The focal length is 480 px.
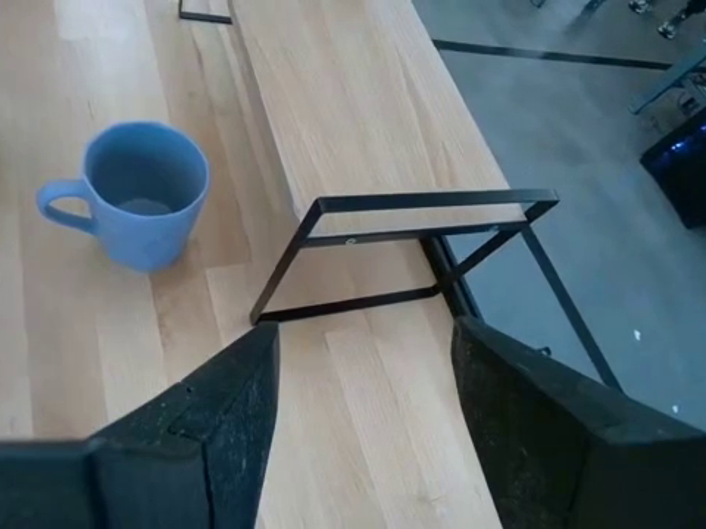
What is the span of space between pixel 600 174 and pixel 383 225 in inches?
102.09

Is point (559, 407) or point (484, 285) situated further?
point (484, 285)

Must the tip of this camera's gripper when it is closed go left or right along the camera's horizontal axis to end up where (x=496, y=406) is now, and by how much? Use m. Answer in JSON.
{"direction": "right", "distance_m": 0.022}

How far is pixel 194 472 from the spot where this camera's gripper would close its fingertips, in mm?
60

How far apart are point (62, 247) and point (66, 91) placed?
0.175m

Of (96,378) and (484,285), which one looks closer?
(96,378)

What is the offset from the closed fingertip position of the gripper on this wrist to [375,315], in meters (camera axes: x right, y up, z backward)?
(0.019, -0.031, -0.362)

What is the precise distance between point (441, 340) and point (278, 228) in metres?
0.198

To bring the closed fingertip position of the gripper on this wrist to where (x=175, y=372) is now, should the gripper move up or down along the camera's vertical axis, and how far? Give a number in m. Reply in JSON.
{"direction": "down", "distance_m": 0.067}

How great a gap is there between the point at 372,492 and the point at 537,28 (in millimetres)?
3459

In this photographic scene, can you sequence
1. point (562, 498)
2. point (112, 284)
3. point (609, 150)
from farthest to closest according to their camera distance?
point (609, 150) > point (112, 284) > point (562, 498)

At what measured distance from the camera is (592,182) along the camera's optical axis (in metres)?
2.476

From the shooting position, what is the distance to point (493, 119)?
241.6 cm

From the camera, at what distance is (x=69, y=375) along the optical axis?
337 millimetres

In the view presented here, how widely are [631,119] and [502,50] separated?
93.8 centimetres

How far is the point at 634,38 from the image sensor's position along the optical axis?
3.652 metres

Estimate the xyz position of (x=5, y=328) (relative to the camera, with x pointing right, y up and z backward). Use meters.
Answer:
(-0.256, -0.047, -0.333)

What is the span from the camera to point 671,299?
2266 millimetres

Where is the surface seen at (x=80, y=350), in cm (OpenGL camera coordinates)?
(-20.7, -6.5, -34.8)

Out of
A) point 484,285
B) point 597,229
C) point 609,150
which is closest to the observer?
point 484,285

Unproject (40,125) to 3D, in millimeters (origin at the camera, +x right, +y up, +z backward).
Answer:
(-288, 128, -419)

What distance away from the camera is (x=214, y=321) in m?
0.402

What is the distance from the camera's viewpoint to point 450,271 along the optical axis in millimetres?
507

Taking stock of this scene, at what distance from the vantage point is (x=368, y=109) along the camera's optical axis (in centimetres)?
38.5

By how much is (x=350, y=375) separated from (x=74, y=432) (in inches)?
8.78

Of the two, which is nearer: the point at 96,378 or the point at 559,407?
the point at 559,407

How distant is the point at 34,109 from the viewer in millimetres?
424
